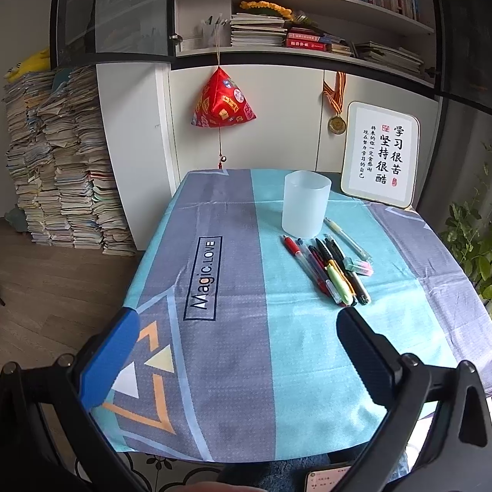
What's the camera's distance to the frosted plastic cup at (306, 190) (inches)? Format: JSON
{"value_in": 13.3}
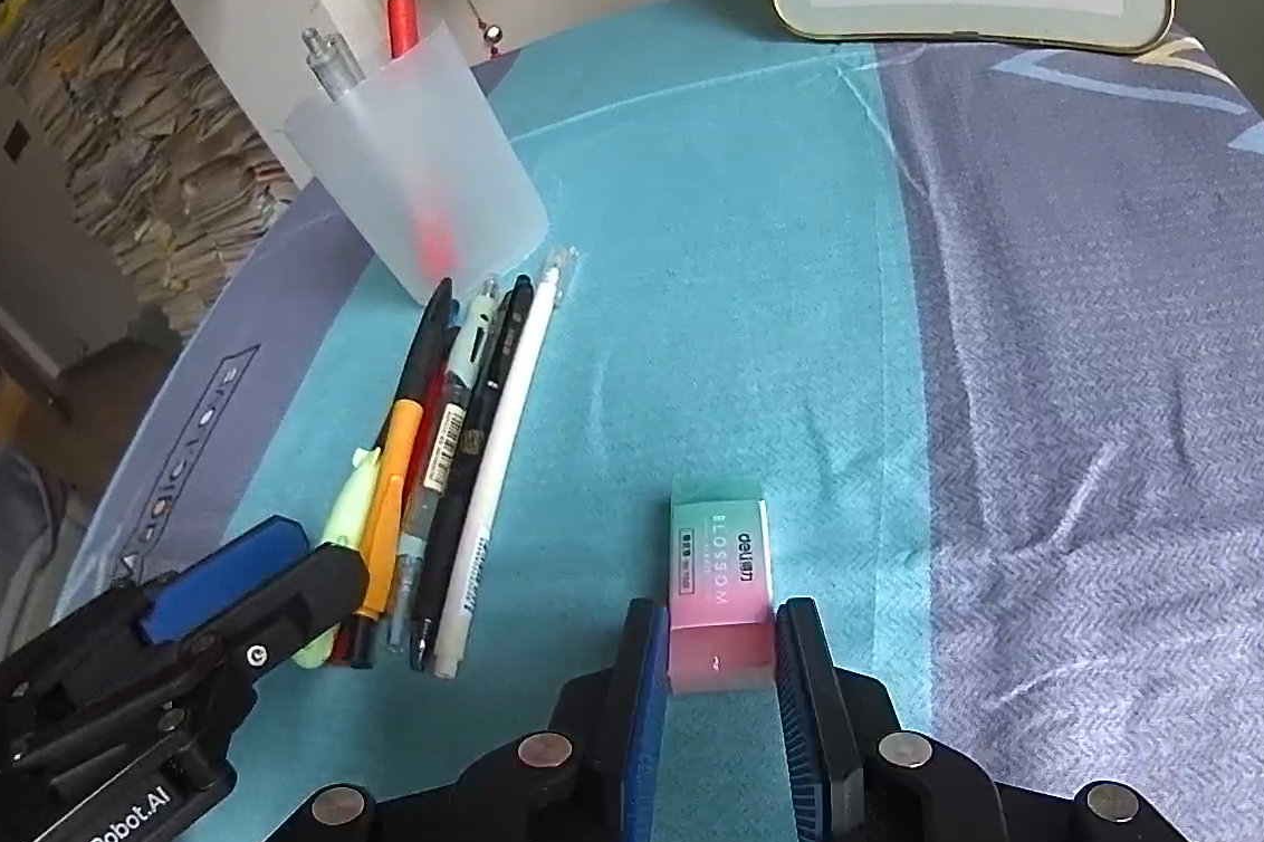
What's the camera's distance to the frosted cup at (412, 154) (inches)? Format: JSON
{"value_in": 8.1}
